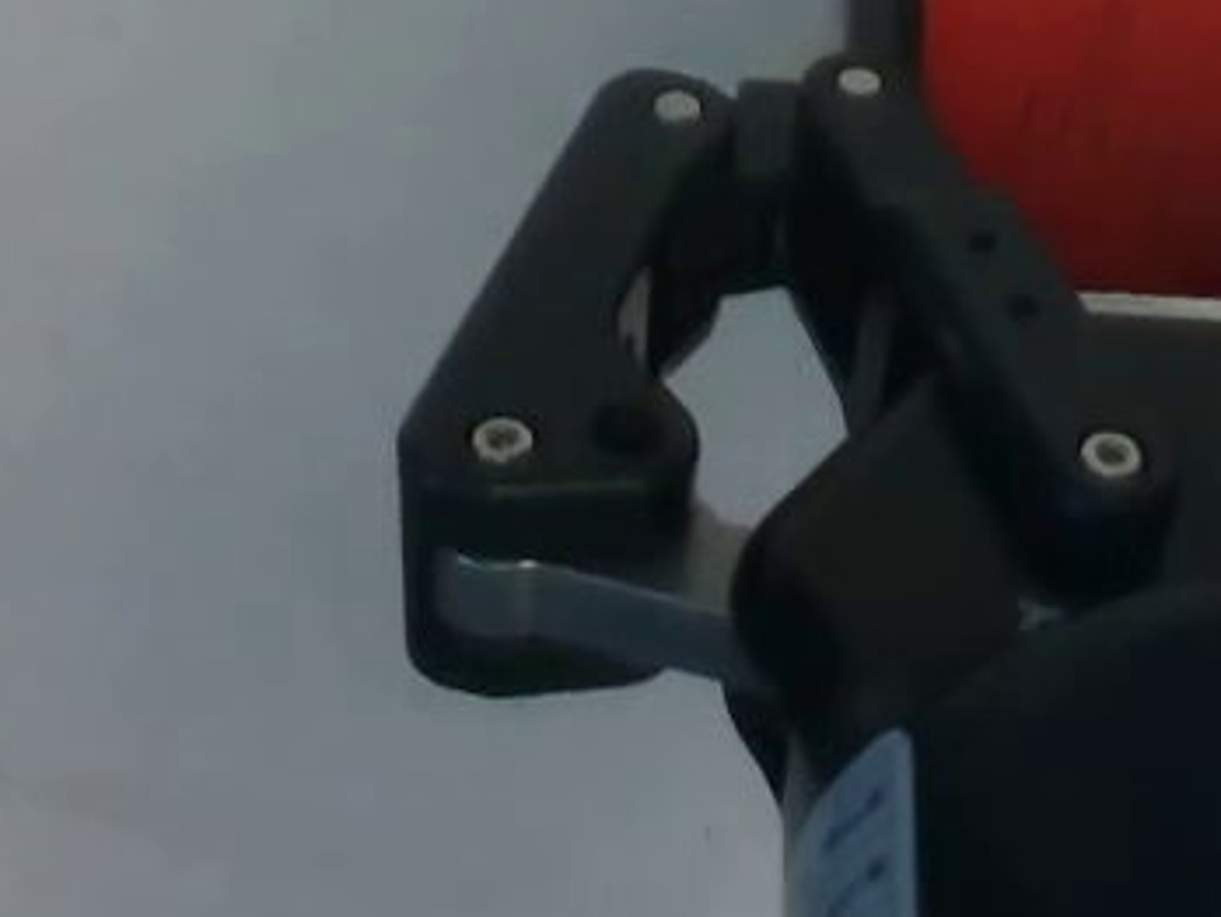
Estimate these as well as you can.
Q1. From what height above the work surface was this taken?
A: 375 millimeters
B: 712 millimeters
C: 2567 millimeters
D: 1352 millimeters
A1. A

